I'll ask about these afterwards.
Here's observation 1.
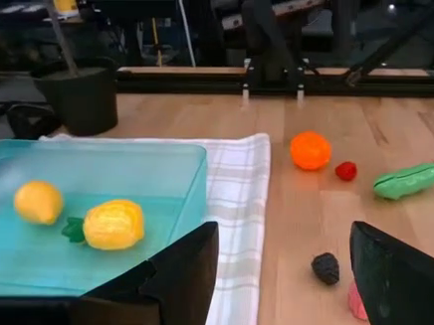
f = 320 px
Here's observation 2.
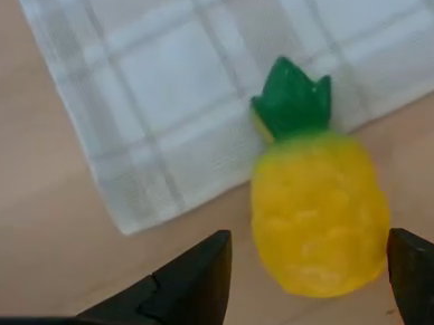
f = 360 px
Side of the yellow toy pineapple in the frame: right.
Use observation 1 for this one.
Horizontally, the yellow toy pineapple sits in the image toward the left.
